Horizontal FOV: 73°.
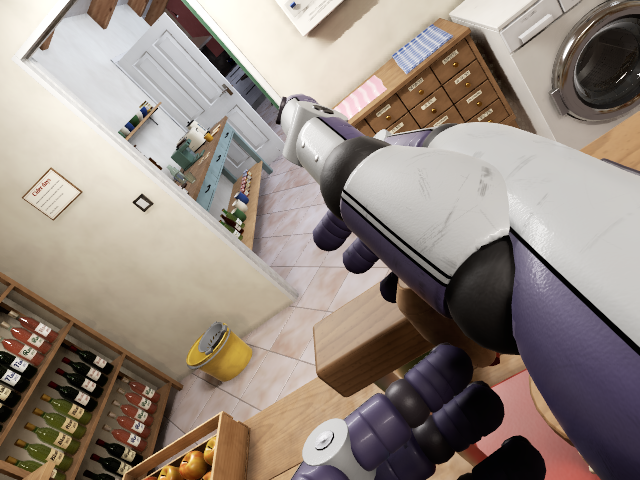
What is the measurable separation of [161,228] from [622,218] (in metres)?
2.697

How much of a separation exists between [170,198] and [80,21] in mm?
3529

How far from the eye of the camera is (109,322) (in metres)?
2.930

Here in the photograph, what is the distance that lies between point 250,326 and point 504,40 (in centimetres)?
228.8

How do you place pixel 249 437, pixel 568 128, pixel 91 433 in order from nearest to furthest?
pixel 249 437 < pixel 568 128 < pixel 91 433

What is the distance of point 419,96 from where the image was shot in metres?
1.867

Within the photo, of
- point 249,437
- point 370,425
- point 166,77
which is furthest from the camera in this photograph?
point 166,77

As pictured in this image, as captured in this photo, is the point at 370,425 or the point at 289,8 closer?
the point at 370,425

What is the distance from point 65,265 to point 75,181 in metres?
0.601

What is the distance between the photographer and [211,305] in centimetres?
291.0

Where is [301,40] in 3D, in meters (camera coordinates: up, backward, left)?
(0.959, -2.077, 0.089)

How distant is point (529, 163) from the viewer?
0.086 m

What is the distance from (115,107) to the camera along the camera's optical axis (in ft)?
13.796

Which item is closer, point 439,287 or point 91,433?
point 439,287

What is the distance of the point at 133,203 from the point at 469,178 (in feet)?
8.604

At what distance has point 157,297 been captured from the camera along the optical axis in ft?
9.330

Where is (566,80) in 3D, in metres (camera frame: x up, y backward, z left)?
(0.614, -1.663, -0.949)

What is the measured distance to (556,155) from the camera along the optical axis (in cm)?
8.5

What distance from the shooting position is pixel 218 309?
9.623 ft

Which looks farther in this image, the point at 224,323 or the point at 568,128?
the point at 224,323

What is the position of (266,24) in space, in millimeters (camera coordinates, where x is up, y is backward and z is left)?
(1013, -2030, 251)

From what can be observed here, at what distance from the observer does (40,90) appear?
83.37 inches

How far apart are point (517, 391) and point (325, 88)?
1.967 m
